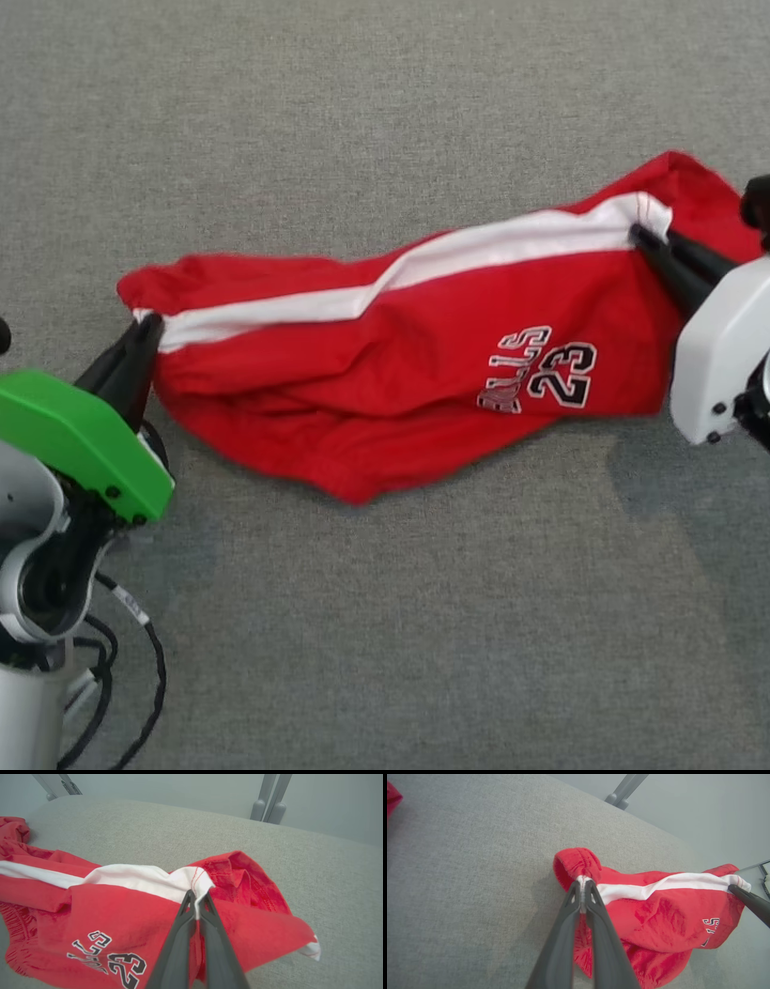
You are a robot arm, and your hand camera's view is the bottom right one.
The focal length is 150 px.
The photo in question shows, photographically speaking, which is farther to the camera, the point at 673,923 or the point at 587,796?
the point at 587,796

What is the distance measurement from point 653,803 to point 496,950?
787mm

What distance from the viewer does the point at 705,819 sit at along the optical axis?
719mm

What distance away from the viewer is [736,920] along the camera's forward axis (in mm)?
211

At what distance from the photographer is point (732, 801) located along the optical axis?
618mm

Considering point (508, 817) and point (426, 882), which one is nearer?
point (426, 882)

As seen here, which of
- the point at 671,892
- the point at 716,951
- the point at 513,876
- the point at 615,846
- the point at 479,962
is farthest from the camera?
the point at 716,951

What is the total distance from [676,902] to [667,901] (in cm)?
1.0

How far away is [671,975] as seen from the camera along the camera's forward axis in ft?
0.568

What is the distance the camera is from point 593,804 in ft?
0.985

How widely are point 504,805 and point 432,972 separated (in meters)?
0.192

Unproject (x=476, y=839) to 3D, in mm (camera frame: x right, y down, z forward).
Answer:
(-112, -42, 158)

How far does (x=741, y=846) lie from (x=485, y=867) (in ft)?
4.545

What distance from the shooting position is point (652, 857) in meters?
0.303

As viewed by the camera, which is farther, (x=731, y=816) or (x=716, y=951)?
(x=731, y=816)

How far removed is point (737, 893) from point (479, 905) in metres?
0.336

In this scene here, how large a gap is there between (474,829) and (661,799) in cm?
74.1

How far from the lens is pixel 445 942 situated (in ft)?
0.381

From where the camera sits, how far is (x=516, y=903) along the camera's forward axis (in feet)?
0.497

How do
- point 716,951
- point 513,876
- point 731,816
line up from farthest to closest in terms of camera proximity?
1. point 731,816
2. point 716,951
3. point 513,876

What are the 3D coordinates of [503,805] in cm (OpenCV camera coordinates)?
(-10.0, -9.5, 19.2)

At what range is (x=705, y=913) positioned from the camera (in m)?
0.188

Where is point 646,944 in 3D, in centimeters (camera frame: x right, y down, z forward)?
(7.7, 7.6, 16.2)
